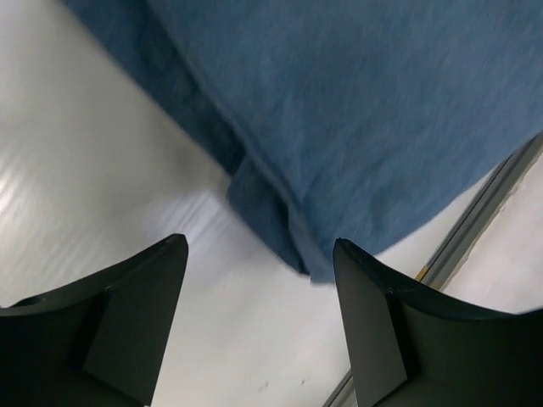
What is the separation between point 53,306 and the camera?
6.9cm

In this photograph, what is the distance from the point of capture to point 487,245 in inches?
13.70

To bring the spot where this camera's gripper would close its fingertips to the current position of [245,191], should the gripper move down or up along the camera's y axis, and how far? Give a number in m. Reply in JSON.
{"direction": "up", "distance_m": 0.025}

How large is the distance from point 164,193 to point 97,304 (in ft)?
0.32

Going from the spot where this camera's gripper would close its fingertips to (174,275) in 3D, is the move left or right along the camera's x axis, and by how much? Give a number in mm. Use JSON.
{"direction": "left", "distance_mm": 32}

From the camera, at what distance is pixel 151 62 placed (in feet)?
0.48

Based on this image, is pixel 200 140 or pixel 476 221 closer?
pixel 200 140

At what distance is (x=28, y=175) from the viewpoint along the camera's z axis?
13.7 cm

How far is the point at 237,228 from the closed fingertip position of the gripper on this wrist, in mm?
49

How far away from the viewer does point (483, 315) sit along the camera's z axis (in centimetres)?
6.3

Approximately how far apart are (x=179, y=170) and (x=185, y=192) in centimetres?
1.2

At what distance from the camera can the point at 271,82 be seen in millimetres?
144

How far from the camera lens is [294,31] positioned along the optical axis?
141 millimetres

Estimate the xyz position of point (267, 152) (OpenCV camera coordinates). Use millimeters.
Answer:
(-2, -25, 152)

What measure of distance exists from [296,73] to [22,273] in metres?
0.15

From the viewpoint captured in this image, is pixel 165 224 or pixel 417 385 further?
pixel 165 224

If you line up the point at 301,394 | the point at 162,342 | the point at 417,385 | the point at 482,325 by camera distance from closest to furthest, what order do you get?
the point at 482,325
the point at 417,385
the point at 162,342
the point at 301,394

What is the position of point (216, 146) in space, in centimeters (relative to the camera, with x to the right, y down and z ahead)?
(-2.8, -3.1, 17.3)

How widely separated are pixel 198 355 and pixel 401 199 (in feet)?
0.52

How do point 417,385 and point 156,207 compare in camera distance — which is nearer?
point 417,385

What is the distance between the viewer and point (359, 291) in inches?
4.07

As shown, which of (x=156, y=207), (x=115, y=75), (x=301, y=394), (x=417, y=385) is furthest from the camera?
(x=301, y=394)

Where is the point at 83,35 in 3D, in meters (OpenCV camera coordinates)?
(-0.075, -0.068, 0.131)

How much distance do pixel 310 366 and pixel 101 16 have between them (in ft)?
0.90

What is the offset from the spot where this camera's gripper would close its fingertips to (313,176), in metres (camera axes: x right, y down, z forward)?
(0.026, -0.031, 0.011)

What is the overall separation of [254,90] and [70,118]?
0.256 feet

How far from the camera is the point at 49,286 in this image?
0.15 m
